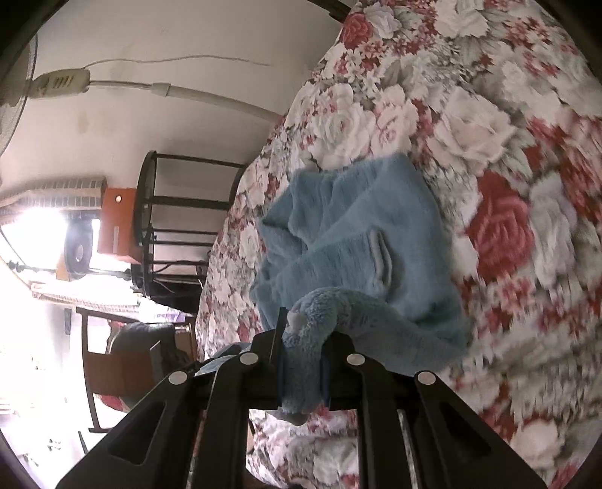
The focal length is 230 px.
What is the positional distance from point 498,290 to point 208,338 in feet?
2.573

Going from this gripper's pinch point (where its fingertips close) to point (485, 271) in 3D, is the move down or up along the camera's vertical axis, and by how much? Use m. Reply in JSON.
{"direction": "up", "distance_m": 0.025}

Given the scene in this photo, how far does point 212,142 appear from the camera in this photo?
805mm

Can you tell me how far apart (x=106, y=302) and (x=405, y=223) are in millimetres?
2405

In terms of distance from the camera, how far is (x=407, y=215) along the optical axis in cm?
19.0

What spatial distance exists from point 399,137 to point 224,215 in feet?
3.594

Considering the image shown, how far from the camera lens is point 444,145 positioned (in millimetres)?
159

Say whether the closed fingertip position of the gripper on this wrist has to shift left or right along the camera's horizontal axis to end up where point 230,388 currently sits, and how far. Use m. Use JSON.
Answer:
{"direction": "left", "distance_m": 0.024}

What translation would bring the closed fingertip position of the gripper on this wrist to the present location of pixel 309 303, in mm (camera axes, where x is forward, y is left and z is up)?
(-25, -2, 15)

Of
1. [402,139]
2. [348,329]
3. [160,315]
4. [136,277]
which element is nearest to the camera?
[348,329]

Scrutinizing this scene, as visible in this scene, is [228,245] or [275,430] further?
[228,245]

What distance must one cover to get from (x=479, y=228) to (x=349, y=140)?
7.72 inches

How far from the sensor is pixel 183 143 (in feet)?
2.494

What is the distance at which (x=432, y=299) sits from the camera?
163 mm

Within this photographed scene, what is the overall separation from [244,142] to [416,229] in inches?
33.88

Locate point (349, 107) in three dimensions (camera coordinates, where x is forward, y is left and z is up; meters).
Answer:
(0.240, -0.058, 0.183)

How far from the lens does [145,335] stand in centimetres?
81.4

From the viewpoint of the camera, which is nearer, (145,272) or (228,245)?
(228,245)

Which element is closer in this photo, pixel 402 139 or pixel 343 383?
pixel 343 383

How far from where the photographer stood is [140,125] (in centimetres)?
61.5

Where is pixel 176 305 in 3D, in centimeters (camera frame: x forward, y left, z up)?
(133.5, 82.1, -32.3)

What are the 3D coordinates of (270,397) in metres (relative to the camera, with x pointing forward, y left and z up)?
(0.067, 0.011, -0.047)

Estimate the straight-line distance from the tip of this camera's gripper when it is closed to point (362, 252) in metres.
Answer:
0.122

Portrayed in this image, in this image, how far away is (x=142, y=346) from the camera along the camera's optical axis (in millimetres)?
780

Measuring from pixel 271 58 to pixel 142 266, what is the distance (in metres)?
0.965

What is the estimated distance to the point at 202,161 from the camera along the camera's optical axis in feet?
2.663

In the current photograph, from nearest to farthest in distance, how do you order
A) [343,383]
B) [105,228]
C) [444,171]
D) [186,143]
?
[343,383] < [444,171] < [105,228] < [186,143]
